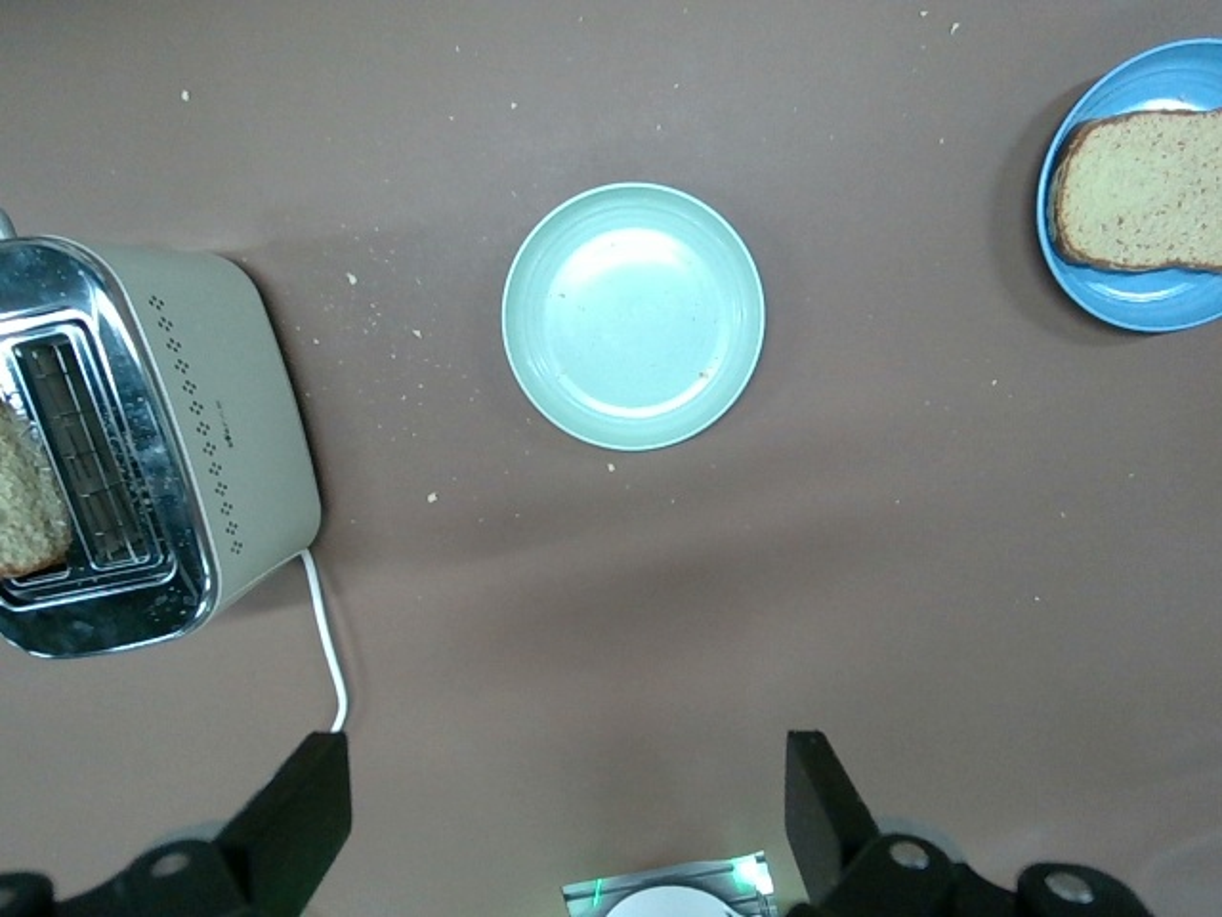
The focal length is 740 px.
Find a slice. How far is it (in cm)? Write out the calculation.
Position in the image: (1138, 176)
Opposite edges: (1136, 113), (1136, 270)
Size in the image = 270 - 113 = 157 px
Actual size ≈ 10.8 cm
Distance = focal length × actual size / size in the image = 740 × 10.8 / 157 = 50.9 cm
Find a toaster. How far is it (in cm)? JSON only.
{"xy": [142, 363], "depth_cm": 42.0}
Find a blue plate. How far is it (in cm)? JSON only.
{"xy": [1177, 75], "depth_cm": 52.6}
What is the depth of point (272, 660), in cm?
65.3
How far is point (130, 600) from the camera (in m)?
0.447
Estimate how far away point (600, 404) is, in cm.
59.1
